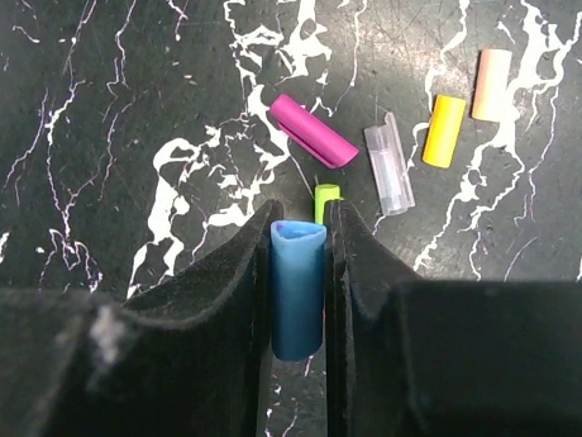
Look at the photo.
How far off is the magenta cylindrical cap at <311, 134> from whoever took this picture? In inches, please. It's 8.5 inches away.
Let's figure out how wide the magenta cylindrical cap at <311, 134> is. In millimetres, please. About 14 millimetres.
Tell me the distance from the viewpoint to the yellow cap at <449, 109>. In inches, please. Close to 8.4 inches.
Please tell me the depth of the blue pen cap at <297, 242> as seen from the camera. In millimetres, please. Approximately 112 millimetres.
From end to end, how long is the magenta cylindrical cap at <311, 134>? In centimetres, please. About 4.1 centimetres, I think.
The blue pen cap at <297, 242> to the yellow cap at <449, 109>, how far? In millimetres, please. Around 124 millimetres, point to point.
